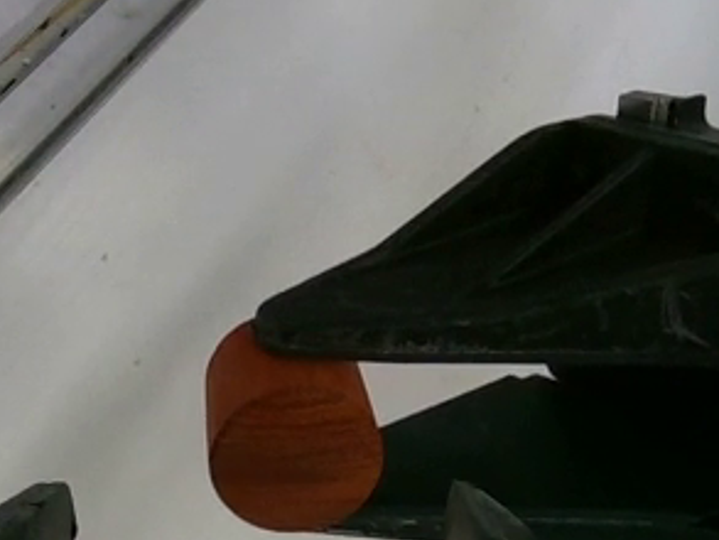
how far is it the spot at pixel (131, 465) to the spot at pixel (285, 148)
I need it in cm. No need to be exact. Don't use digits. fifteen centimetres
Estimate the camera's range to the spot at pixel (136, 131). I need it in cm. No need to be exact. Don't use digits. thirty-six centimetres
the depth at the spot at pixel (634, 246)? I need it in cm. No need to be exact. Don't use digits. eighteen centimetres
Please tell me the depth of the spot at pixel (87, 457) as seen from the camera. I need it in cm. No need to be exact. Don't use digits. thirty-two centimetres
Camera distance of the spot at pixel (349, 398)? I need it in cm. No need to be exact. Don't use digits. sixteen centimetres
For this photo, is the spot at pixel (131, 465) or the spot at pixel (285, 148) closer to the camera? the spot at pixel (131, 465)
